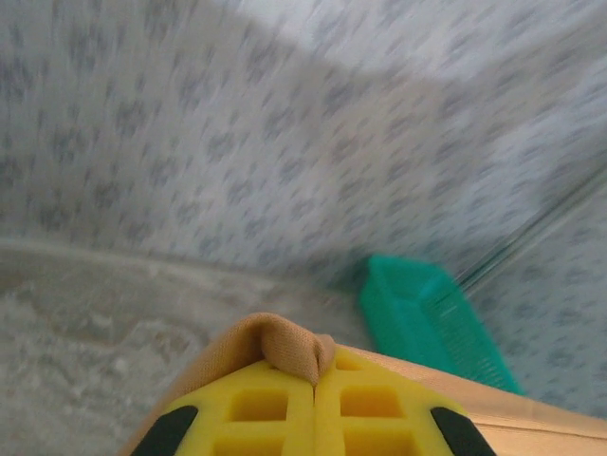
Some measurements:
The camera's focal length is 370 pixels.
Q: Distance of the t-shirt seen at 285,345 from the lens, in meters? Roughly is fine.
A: 0.08 meters
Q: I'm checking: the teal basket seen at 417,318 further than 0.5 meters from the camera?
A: yes
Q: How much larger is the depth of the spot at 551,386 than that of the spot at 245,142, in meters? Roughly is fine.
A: 0.25 meters
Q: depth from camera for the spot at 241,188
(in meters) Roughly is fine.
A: 0.57 meters
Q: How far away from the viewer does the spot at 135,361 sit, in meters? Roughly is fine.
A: 0.48 meters
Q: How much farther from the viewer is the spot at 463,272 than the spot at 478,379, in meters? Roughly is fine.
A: 0.18 meters
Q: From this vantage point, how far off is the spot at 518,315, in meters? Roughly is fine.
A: 0.85 meters
